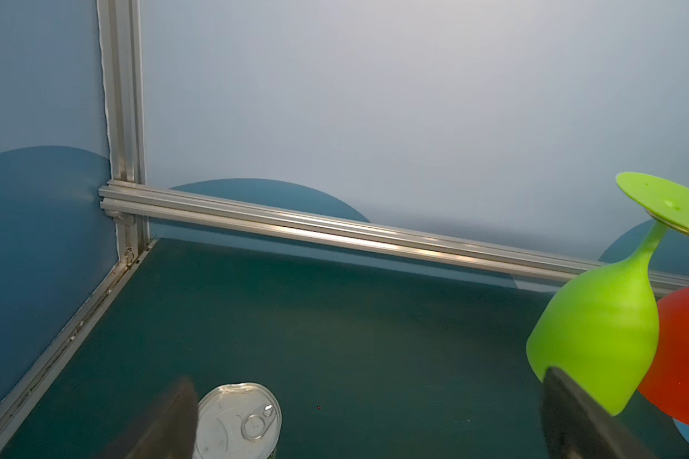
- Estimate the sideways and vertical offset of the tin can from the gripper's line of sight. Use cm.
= left: 10.6 and down: 22.4
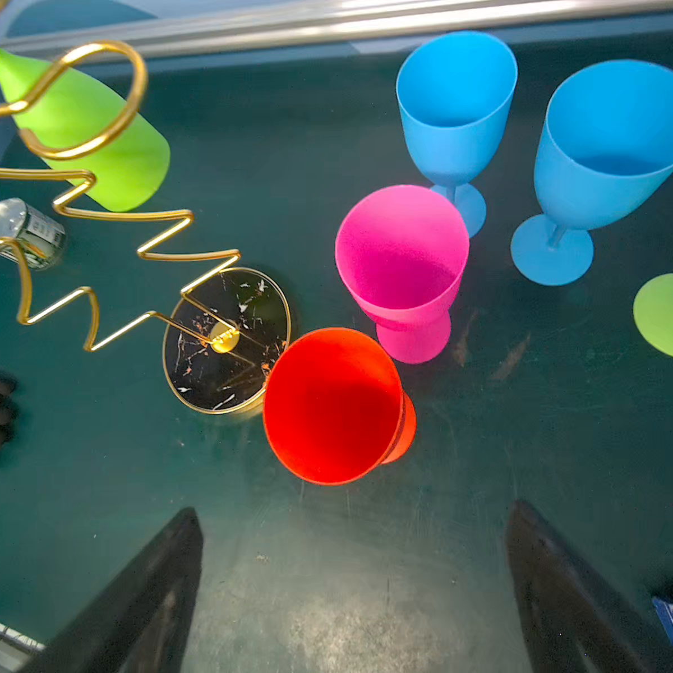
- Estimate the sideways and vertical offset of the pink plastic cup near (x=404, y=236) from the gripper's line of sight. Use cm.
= right: 4.7 and up: 0.4
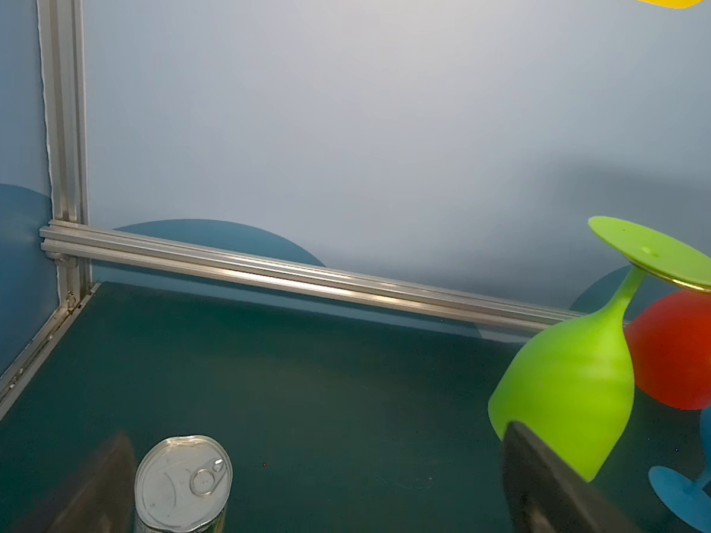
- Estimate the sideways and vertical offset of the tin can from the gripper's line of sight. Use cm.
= left: 10.1 and down: 22.5
